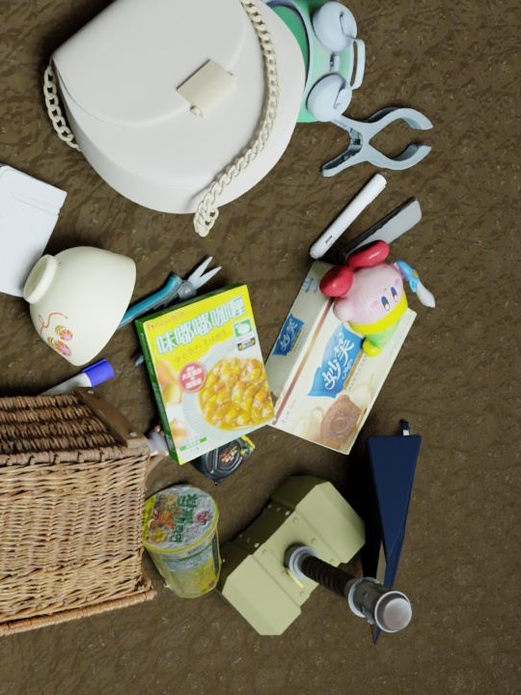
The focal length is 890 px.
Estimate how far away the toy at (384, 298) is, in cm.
103.4
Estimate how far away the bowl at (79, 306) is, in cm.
85.0
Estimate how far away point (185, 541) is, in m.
0.99
